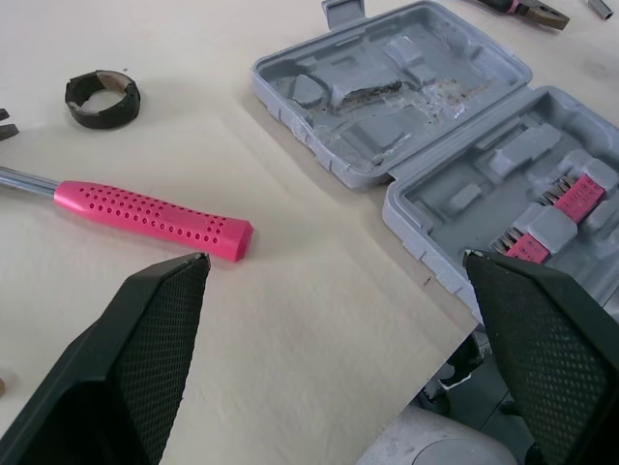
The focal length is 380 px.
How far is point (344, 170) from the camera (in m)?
0.22
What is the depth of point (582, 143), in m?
0.28
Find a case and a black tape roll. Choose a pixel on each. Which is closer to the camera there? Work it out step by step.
Case: pixel (404, 96), depth: about 27.9 cm
Black tape roll: pixel (82, 86), depth: about 24.5 cm
Compare the depths: 24.5 < 27.9
Closer: black tape roll
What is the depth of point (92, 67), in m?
0.28
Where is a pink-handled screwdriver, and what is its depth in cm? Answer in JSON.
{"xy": [222, 236], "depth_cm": 19.1}
